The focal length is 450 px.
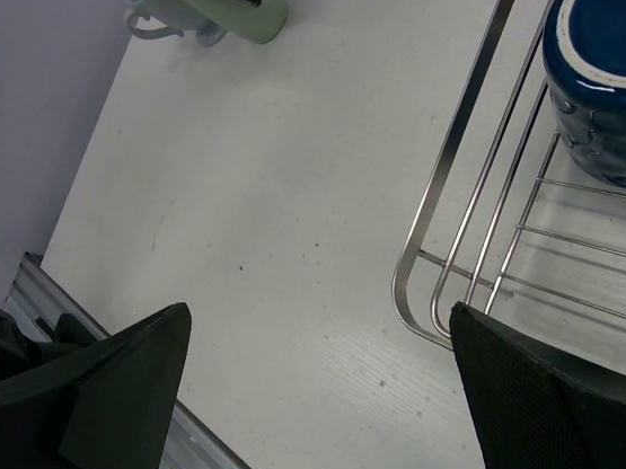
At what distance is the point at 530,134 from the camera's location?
0.944 feet

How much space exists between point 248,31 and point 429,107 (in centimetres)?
22.3

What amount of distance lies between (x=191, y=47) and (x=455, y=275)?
456mm

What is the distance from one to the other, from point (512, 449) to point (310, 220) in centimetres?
29.4

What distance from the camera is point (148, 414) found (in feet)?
0.365

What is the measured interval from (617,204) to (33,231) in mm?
762

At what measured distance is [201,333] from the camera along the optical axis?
16.86 inches

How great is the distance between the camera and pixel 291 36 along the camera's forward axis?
0.458 metres

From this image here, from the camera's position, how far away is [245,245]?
42.1cm

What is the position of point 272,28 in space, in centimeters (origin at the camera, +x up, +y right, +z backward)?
(21.1, -4.2, -46.2)

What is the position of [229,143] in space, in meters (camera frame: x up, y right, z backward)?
(0.096, -0.088, -0.474)

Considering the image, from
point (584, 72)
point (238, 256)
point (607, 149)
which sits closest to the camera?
point (584, 72)

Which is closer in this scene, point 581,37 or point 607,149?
point 581,37

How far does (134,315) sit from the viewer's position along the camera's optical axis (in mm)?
502

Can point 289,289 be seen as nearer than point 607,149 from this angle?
No

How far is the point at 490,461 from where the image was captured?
11.0cm

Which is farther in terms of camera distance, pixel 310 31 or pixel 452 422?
pixel 310 31

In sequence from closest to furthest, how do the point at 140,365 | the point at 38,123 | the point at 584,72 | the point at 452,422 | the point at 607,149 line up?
the point at 140,365
the point at 584,72
the point at 607,149
the point at 452,422
the point at 38,123

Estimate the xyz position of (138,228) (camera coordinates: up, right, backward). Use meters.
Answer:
(0.007, -0.212, -0.540)

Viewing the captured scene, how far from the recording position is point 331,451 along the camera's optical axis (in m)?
0.315

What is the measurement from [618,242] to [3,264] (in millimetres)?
784

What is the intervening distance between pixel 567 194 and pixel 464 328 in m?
0.181

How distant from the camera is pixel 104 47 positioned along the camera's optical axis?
0.698 metres
